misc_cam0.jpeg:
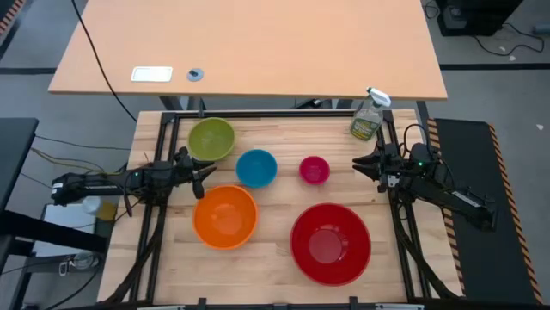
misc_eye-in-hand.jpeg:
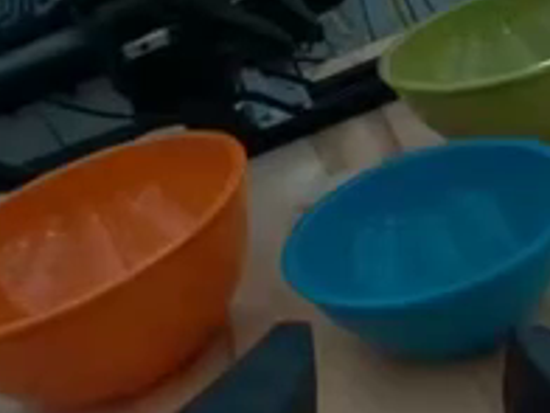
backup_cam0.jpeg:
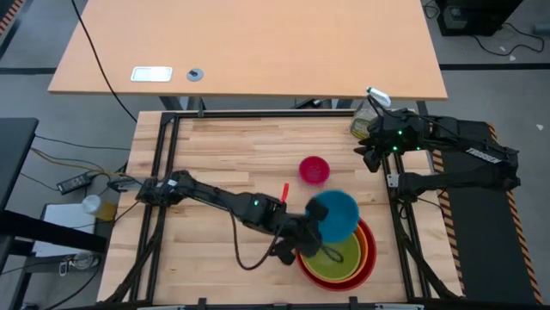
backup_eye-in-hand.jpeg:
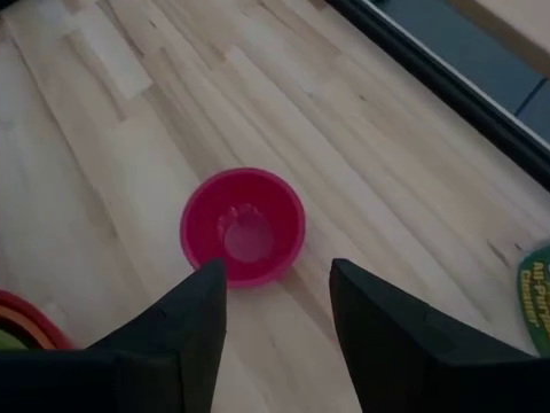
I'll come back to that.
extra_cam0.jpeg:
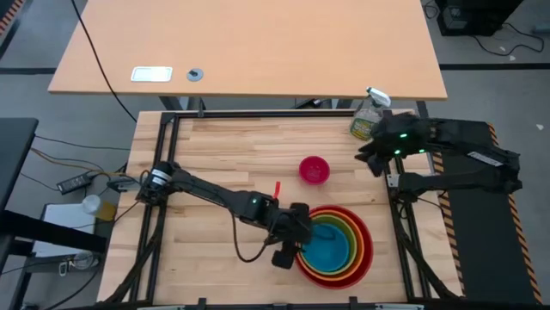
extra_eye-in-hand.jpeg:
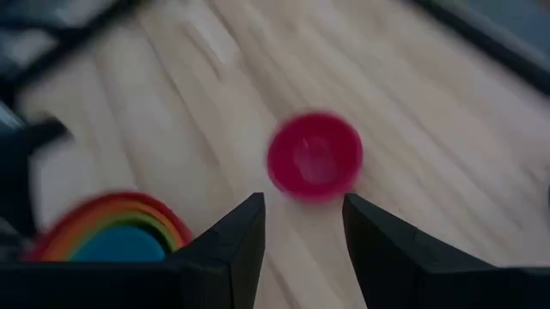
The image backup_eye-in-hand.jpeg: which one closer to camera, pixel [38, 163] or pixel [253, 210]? Pixel [253, 210]
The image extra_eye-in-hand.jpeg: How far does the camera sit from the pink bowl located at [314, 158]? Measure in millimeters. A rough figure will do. About 372 mm
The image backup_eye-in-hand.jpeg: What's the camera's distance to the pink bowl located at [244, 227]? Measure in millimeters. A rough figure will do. About 380 mm
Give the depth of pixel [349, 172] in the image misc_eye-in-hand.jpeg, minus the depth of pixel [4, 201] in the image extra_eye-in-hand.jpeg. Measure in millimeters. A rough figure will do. 455 mm
